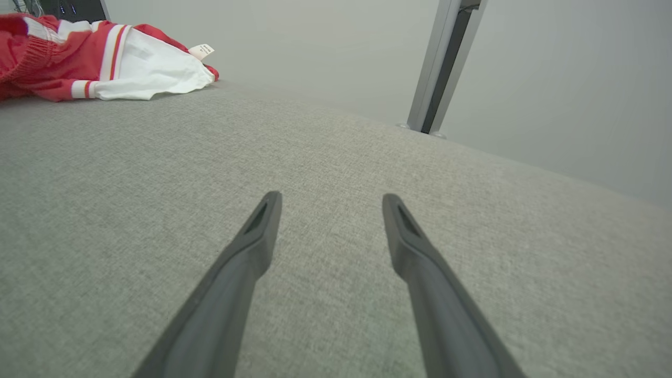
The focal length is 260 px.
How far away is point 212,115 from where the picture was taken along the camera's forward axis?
251 mm

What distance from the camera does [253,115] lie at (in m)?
0.264

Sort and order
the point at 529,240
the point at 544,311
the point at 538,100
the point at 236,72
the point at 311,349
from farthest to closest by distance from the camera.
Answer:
the point at 236,72
the point at 538,100
the point at 529,240
the point at 544,311
the point at 311,349

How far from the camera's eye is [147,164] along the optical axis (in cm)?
17.6

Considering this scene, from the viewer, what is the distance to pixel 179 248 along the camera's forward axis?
0.126 meters

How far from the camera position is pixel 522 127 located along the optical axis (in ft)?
1.596

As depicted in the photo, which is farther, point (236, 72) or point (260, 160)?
point (236, 72)

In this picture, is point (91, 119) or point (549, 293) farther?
point (91, 119)

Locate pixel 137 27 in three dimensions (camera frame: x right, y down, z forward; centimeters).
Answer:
(-25.8, -20.8, 32.5)

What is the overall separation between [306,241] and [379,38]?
0.505 m

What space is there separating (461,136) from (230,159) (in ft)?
1.657

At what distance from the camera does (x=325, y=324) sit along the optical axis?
0.343 ft

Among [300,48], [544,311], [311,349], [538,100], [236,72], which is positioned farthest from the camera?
[236,72]

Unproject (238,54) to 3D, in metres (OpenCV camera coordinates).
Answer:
(-0.254, -0.347, 0.672)

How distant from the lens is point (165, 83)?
0.295 m

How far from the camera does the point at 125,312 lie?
10.0 cm

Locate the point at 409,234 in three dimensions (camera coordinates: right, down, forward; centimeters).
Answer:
(2.5, 1.6, 8.6)

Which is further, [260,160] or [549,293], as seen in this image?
[260,160]

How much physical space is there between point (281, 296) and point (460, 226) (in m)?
0.113

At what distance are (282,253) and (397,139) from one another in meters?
0.179

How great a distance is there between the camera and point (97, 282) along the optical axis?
10.9 centimetres

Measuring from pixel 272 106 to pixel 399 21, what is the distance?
13.57 inches

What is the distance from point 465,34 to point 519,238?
44.0 cm
